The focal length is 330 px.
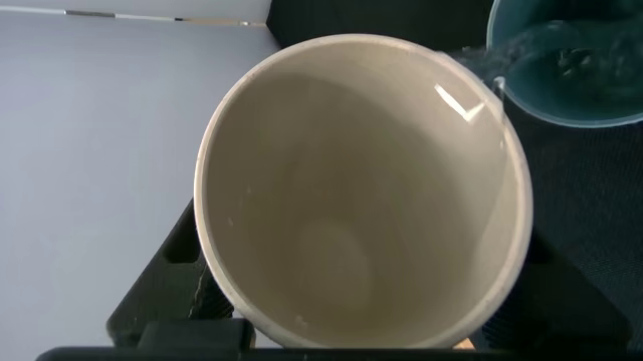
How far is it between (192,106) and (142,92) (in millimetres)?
54

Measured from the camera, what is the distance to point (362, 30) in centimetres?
31.6

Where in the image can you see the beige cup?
[363,191]

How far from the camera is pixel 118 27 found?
1.211ft

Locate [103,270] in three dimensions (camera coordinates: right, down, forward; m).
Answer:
(-0.178, 0.077, 0.271)

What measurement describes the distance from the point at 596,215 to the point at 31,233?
413mm

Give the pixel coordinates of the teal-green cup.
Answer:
(568,65)

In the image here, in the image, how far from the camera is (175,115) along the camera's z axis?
34.3 cm

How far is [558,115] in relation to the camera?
0.400 ft

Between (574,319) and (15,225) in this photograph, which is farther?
(15,225)

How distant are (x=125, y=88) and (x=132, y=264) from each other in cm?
18.6

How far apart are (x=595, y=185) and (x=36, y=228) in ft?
1.347

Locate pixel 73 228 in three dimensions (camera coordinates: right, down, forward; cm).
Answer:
(-20.8, 4.2, 27.7)

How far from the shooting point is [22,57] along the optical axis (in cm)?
32.2

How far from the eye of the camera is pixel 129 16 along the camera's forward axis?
374 mm

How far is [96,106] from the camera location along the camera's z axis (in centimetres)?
32.6

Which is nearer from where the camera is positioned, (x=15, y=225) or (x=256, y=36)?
(x=15, y=225)

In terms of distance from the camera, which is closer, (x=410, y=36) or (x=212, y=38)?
(x=410, y=36)

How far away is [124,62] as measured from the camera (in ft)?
1.161
